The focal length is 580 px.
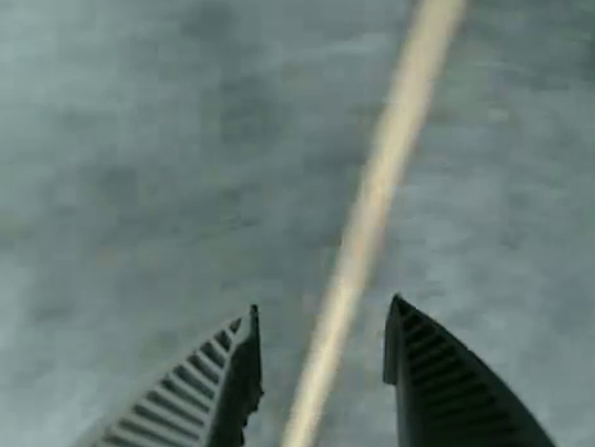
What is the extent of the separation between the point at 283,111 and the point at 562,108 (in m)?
0.068

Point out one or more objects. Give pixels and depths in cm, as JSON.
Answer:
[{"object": "chopstick", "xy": [388, 164], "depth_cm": 14.7}]

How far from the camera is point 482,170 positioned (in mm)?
142

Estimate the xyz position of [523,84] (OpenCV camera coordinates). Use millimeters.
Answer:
(54, -33, 137)

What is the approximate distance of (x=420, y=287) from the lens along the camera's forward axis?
0.149 meters

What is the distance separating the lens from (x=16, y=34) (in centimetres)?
16.3

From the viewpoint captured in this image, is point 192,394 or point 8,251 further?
point 8,251

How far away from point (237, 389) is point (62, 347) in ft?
0.288

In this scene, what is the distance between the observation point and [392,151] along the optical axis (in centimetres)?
14.6

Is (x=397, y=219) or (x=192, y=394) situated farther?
(x=397, y=219)

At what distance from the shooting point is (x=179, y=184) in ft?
0.520

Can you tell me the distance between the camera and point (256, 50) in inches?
5.90

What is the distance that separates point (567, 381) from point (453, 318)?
1.28 inches

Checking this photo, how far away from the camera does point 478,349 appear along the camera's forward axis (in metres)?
0.149

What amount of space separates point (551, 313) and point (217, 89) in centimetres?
10.3

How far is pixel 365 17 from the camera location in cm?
14.2

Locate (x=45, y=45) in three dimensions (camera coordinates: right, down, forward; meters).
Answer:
(-0.068, -0.048, 0.162)
